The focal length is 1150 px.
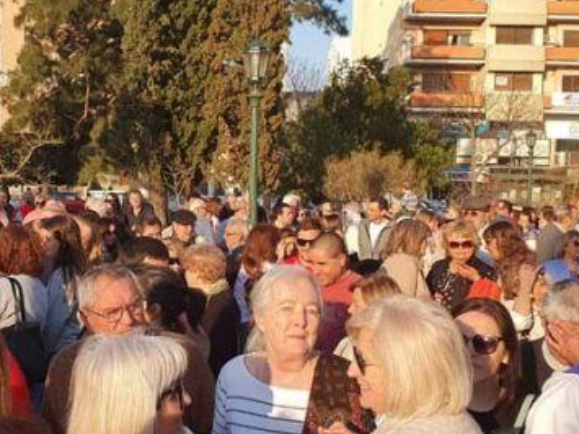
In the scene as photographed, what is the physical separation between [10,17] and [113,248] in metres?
67.6

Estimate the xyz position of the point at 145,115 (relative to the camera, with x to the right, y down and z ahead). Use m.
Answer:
(-4.48, -3.19, 35.70)

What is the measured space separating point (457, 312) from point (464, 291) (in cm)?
299

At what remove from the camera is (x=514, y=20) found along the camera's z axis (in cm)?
6721

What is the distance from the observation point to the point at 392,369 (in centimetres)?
344

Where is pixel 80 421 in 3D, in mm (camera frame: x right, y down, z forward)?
(-589, 579, 3219)

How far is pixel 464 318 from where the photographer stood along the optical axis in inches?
204

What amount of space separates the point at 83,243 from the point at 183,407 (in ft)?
19.2

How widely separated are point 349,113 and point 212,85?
13.3 meters

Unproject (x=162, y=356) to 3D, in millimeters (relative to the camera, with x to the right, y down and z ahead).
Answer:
(-373, 409, 3357)

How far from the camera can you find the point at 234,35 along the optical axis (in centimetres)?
3503

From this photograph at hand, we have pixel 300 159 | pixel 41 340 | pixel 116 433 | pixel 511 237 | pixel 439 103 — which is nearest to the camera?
pixel 116 433

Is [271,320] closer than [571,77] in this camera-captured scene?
Yes

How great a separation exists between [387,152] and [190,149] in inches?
529

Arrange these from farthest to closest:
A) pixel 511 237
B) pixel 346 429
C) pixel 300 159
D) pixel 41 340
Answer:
pixel 300 159
pixel 511 237
pixel 41 340
pixel 346 429

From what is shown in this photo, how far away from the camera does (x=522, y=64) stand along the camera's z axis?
67.1 metres

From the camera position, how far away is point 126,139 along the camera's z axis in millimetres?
35873

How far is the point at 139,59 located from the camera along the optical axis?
3493 cm

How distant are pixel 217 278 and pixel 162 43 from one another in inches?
1118

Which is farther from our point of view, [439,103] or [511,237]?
[439,103]

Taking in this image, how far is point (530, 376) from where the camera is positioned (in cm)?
606

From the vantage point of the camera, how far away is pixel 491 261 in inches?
390

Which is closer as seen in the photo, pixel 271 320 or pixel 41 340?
pixel 271 320
